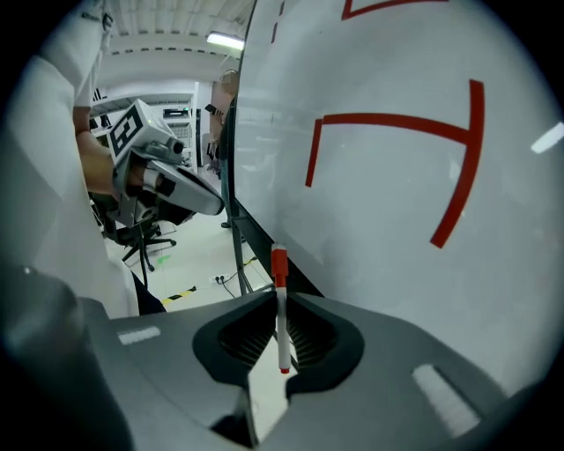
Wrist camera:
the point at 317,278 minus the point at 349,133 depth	8 cm
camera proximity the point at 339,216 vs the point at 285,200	the point at 339,216
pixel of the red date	not in this picture
